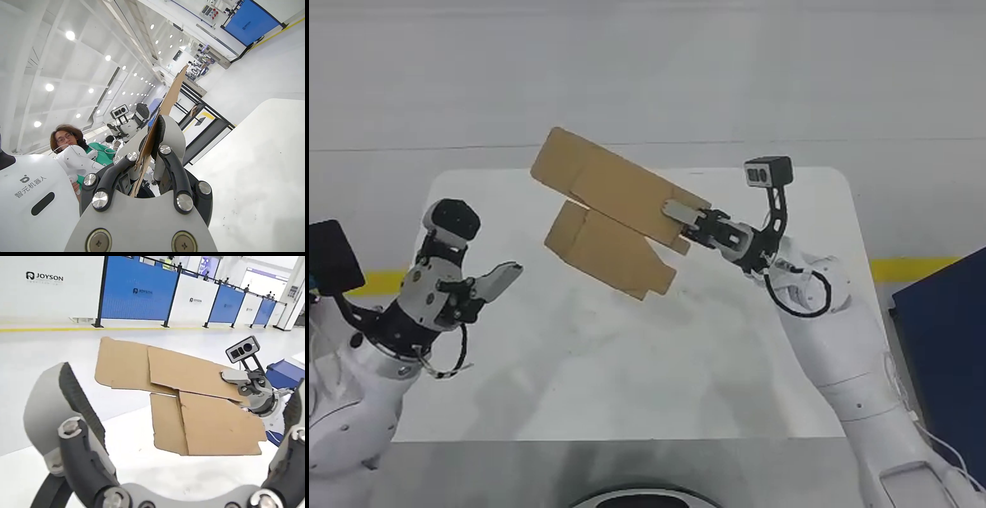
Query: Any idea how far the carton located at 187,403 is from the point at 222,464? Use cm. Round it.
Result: 44 centimetres.
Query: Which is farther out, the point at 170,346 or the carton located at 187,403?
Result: The point at 170,346.
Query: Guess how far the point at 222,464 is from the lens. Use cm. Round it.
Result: 60 centimetres.
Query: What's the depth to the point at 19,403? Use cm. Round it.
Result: 156 centimetres.
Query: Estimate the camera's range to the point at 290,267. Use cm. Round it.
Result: 529 centimetres.
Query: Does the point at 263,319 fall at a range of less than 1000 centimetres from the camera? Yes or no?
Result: Yes.
